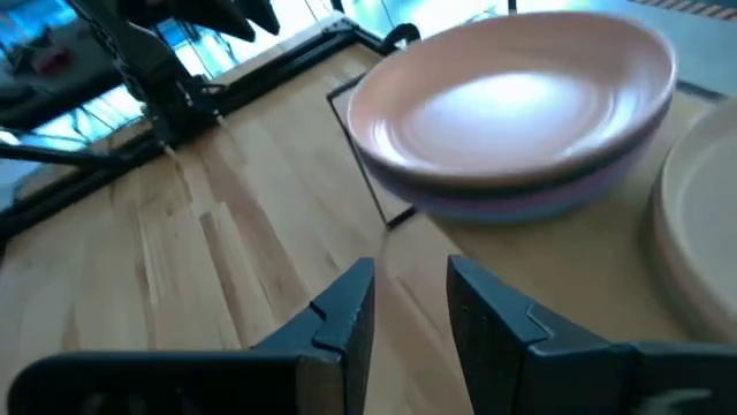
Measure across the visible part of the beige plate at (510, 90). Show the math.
Physical span ≈ 18.5 cm
Opposite edges: (349, 124), (675, 76)
Span in pixels = sqrt((675 - 349)^2 + (124 - 76)^2) = 330 px
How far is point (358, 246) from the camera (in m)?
0.44
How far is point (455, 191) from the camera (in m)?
0.20
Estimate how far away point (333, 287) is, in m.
0.08
